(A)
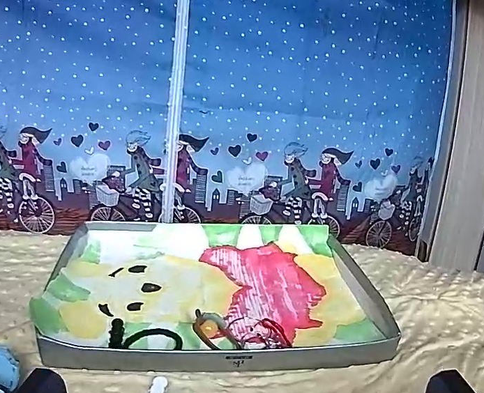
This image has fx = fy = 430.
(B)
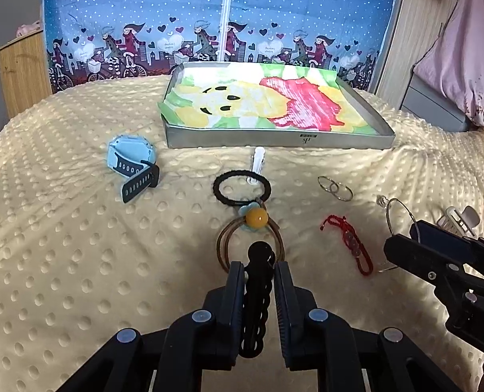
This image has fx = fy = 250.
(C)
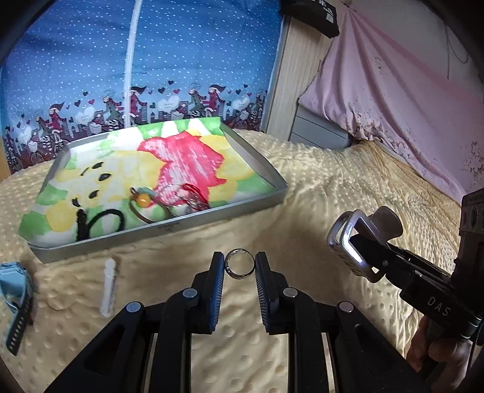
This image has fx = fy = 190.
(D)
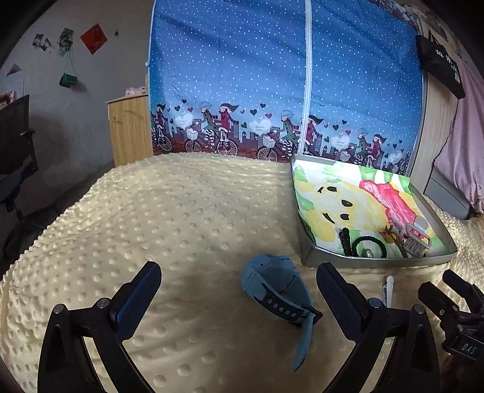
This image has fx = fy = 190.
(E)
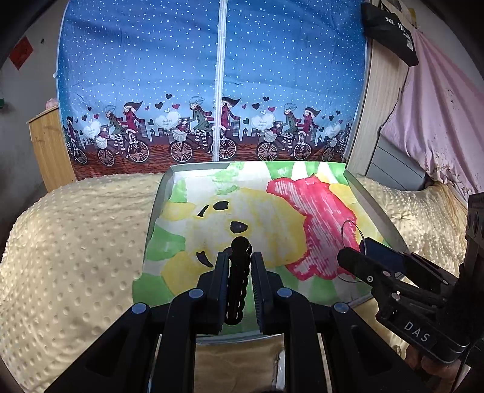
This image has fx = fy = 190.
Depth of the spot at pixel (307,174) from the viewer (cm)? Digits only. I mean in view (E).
32.7
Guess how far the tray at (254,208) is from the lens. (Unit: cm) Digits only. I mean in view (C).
23.4
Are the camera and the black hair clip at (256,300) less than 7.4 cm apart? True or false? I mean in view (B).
False.
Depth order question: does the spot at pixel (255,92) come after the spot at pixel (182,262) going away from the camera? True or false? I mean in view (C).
True.
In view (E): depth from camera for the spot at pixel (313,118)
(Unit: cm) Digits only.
71.2
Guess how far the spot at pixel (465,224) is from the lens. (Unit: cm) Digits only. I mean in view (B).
22.4
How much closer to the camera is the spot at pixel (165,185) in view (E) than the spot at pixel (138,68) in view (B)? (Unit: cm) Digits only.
54.8
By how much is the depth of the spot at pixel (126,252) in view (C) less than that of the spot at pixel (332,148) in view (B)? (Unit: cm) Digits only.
17.0
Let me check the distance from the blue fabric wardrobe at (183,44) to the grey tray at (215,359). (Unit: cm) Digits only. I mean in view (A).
80.5
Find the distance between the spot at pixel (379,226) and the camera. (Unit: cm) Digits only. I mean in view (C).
13.6
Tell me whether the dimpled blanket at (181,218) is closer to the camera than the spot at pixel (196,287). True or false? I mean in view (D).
False.
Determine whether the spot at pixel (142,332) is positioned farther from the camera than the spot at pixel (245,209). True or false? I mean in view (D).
False.
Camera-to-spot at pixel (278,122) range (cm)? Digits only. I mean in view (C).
112.8
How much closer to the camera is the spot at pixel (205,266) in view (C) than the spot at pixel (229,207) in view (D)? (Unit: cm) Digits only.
9.1
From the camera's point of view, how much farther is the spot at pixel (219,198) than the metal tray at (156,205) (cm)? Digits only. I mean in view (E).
5.6
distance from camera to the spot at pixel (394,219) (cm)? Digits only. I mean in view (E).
27.9
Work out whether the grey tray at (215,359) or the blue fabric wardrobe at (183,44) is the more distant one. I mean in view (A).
blue fabric wardrobe
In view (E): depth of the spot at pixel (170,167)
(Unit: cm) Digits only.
27.4
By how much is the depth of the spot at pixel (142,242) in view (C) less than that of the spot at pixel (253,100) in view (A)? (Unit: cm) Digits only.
84.2
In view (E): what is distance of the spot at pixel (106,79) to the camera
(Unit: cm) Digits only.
45.1
